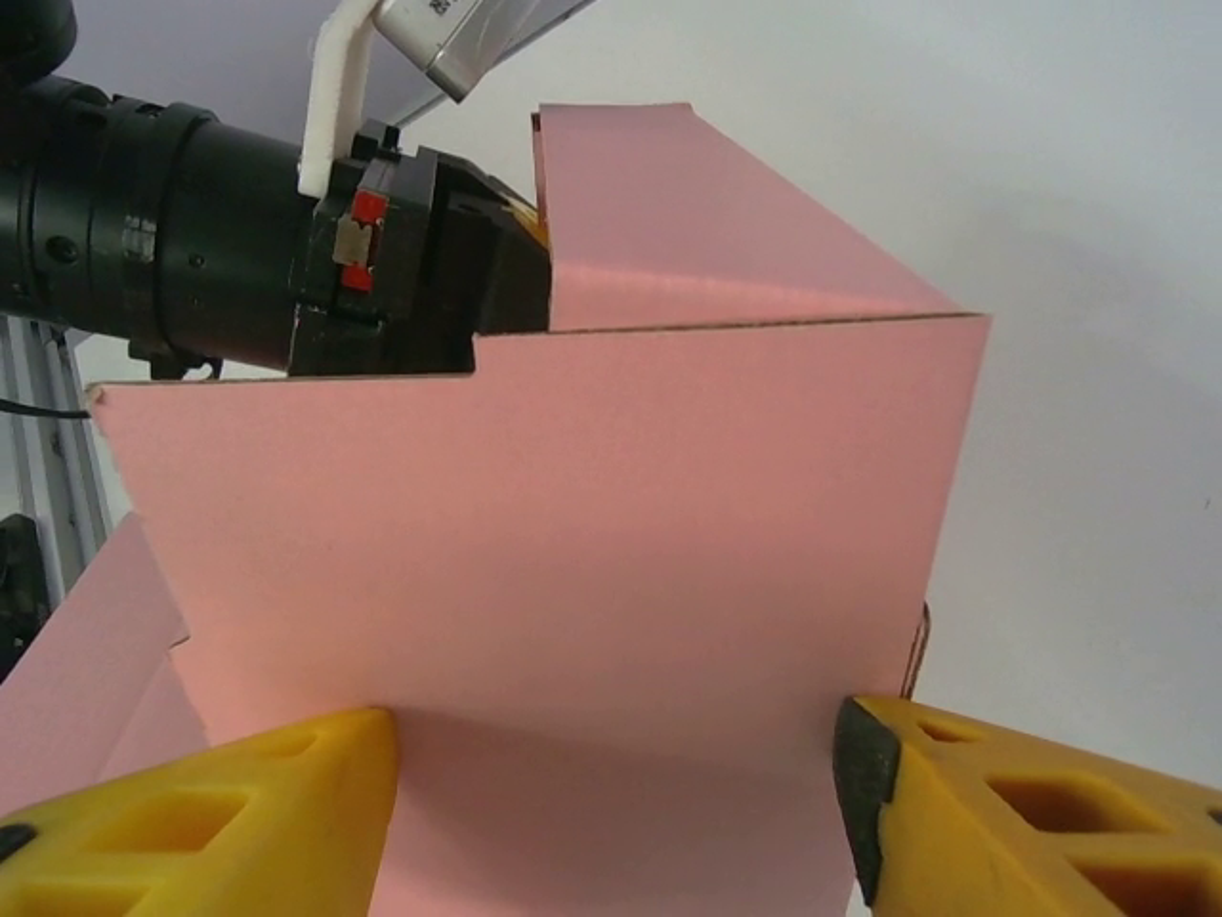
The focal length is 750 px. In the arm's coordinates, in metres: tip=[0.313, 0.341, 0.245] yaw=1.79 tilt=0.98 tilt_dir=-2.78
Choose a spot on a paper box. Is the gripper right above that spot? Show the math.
Paper box: pixel (554, 554)
Spot straight below the gripper: (626, 743)
Gap right in the image ≈ -0.002 m
Gap up in the image ≈ 0.017 m
Image right, in the arm's axes = (cos(yaw), sin(yaw)) = (cos(1.79), sin(1.79)) = (-0.217, 0.976)
Image up, in the arm's axes = (-sin(yaw), cos(yaw)) = (-0.976, -0.217)
Move = gap right × image right + gap up × image up = -0.002 × (-0.217, 0.976) + 0.017 × (-0.976, -0.217) = (-0.016, -0.006) m
Target = tip + move = (0.313, 0.341) + (-0.016, -0.006) = (0.297, 0.335) m
Length of the move = √((-0.016)² + (-0.006)²) = 0.017 m
Lined up (within 0.02 m)? 0.017 < 0.02, so yes
